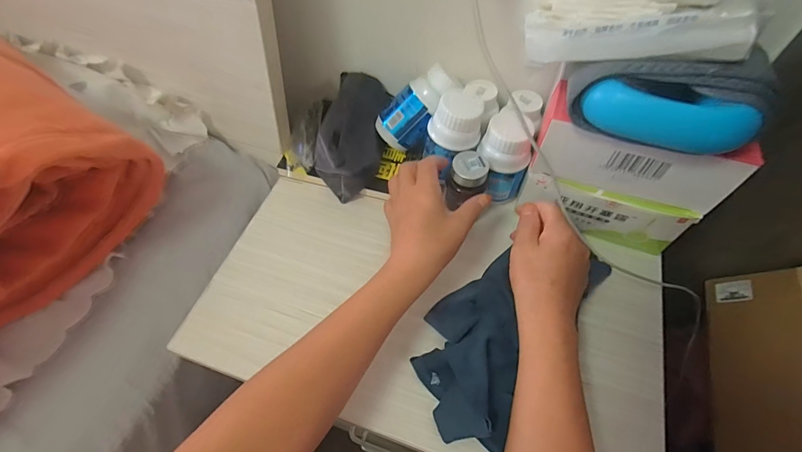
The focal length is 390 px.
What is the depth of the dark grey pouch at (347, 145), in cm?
47.9
